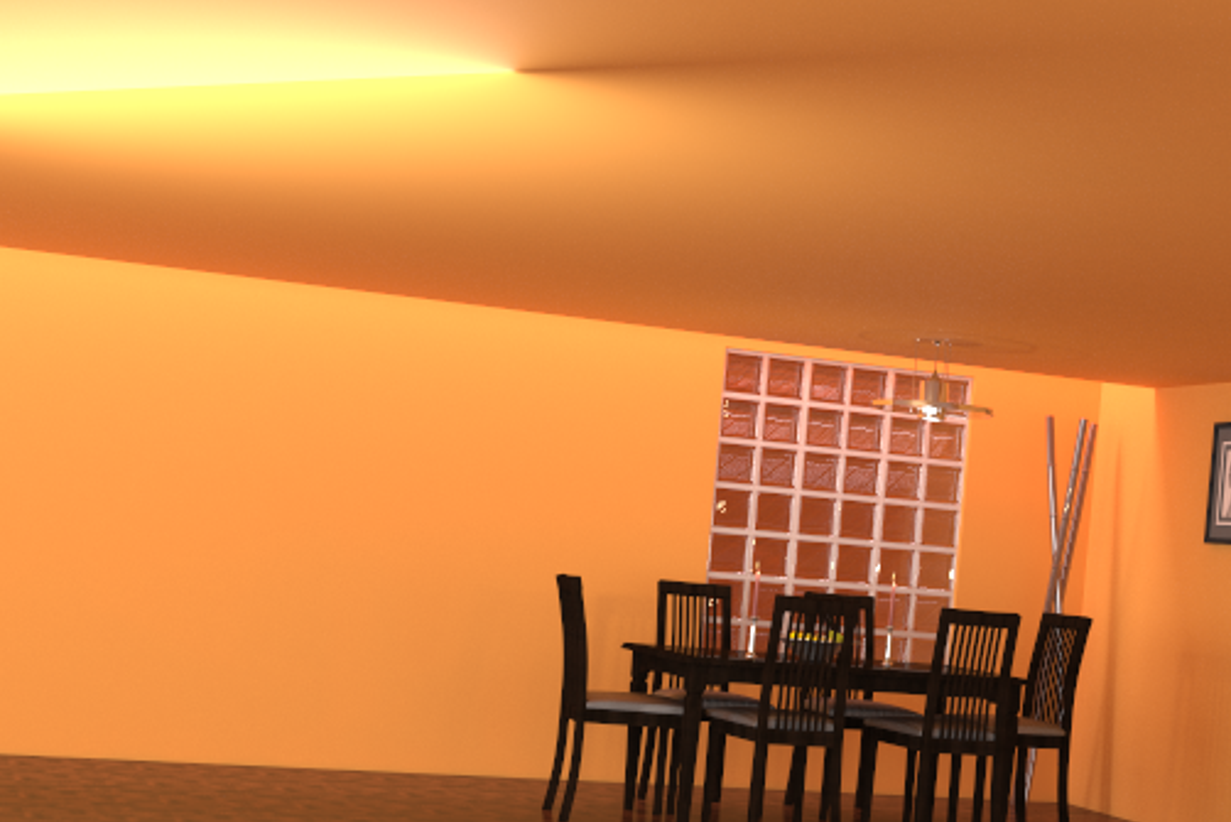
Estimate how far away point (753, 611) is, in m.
7.291
